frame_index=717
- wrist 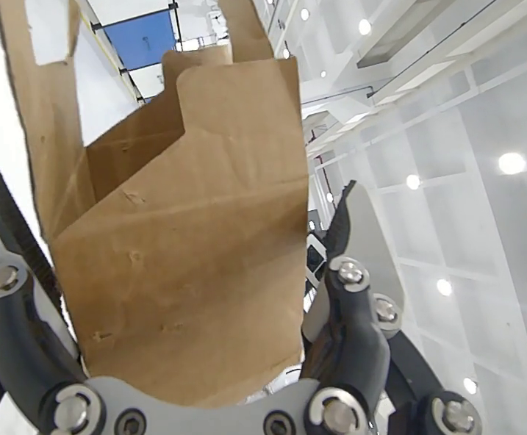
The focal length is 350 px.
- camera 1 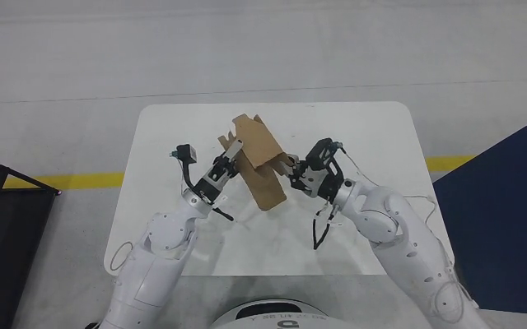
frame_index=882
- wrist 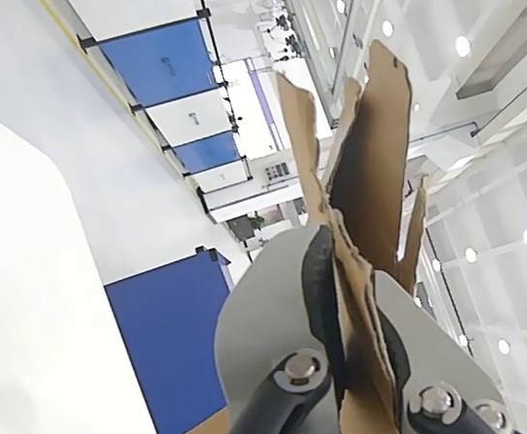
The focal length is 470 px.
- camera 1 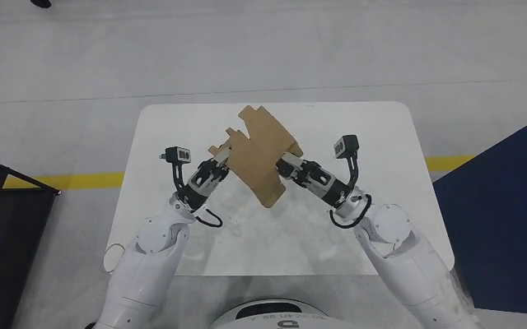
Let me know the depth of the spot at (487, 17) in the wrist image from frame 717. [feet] 9.6 feet
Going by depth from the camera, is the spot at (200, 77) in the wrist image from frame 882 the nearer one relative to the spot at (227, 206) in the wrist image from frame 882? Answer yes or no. Yes
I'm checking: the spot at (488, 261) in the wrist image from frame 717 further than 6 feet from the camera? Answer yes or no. Yes
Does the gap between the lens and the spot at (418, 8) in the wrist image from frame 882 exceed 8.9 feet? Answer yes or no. Yes
